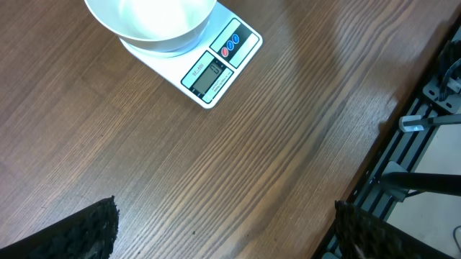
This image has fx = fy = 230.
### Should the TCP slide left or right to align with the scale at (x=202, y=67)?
left

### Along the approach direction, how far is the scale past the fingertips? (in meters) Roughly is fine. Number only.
0.29

